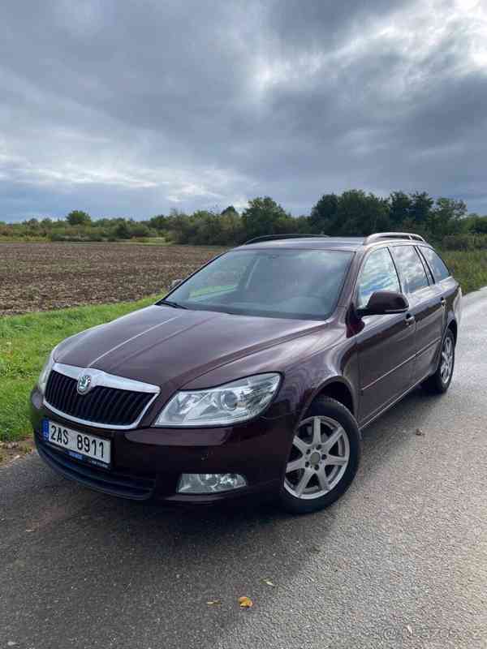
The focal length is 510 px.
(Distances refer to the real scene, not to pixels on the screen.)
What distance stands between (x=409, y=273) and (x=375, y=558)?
2820 mm

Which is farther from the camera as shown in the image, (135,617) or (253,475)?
(253,475)

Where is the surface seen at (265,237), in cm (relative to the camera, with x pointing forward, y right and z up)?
(505, 22, 87)

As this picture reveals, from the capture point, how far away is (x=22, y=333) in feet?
27.3

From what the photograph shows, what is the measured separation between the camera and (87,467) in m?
2.80

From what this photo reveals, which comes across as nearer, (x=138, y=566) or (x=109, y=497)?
(x=138, y=566)

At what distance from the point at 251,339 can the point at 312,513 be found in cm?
112

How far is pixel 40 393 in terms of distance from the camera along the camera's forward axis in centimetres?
320

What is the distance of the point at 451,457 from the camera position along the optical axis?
12.7 ft

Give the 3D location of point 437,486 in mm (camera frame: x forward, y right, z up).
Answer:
(3426, 1308, -1094)

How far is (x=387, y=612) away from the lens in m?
2.26

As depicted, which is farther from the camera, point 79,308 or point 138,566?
point 79,308

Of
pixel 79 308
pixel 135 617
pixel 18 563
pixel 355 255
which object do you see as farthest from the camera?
pixel 79 308

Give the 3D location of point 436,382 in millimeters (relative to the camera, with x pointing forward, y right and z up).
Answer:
(5309, 2018, -608)

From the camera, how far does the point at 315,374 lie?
296 centimetres

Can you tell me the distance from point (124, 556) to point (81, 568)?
0.22m

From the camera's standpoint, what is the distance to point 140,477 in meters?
2.61

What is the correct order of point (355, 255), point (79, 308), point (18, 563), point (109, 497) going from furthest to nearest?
point (79, 308), point (355, 255), point (109, 497), point (18, 563)

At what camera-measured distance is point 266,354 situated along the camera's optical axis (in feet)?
9.45

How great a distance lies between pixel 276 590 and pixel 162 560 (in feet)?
2.05

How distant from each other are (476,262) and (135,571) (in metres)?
22.4

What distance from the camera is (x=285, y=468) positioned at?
2.79 m

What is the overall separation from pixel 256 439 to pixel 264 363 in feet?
1.38
